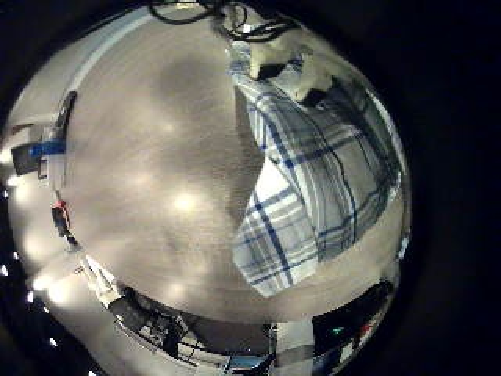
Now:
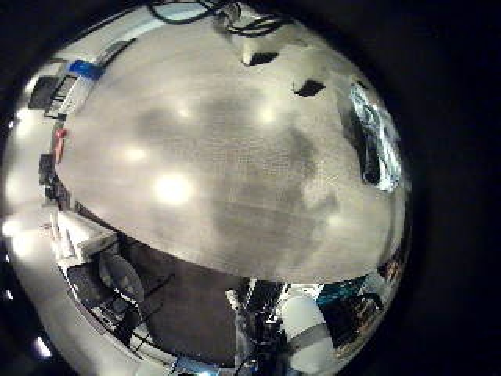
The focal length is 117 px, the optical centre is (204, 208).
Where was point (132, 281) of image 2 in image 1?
hidden
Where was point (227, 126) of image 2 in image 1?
[145, 224]
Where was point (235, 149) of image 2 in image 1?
[158, 244]
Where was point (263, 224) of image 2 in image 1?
[202, 293]
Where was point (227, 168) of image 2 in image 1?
[160, 258]
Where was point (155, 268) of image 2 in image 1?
hidden
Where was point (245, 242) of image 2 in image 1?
[196, 301]
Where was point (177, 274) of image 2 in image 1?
hidden
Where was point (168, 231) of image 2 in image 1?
[152, 291]
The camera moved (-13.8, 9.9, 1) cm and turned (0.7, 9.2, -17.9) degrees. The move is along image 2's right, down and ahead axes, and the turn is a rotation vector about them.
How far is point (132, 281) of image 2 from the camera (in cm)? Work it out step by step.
Same point in image 1: hidden, so can't triangulate
Depth ≈ 74.0 cm
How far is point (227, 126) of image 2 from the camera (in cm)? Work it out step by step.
Same point in image 1: (145, 224)
Lens distortion: too large to triangulate
Depth ≈ 12.8 cm
